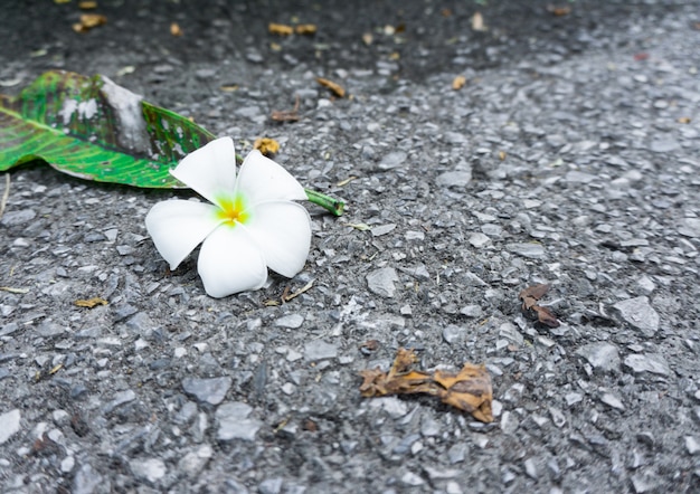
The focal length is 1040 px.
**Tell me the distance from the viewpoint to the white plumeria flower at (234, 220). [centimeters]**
43.2 centimeters

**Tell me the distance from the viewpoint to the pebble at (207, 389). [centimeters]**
39.9 centimeters

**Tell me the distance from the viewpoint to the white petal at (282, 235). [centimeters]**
42.7 centimeters

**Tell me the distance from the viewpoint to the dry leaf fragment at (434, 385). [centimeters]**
39.9 centimeters

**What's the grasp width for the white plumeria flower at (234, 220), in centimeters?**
6.5 centimeters

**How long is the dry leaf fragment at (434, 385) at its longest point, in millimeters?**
51 millimeters

